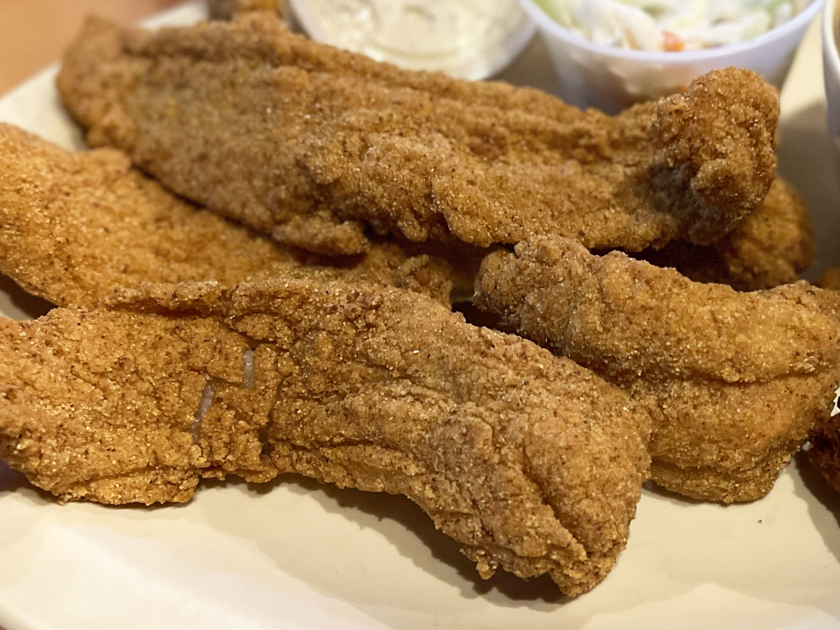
1. How much distance separates the camera from the spot at x=724, y=466 in centimeters?
approx. 25.5 cm
2. Estimate the real-world distance between the fried fish fillet located at x=411, y=142 and the spot at x=380, y=565. Use centimeters.
approx. 8.4 cm
3. Any idea how far the spot at x=398, y=402 is from the spot at x=724, y=466 in centimeters?
approx. 6.3 cm
4. What distance is the fried fish fillet located at x=411, y=142 from the camera at in centimeters?
approx. 27.4 cm
5. How far back from the lens is the spot at x=523, y=134 in centimeters?
approx. 28.4 cm
6. Estimate the camera's range to the spot at x=380, y=565. Use centimeters.
approx. 25.7 cm
7. I'd like the distance from the camera to the spot at x=398, y=402. Use centimeters.
approx. 25.0 cm
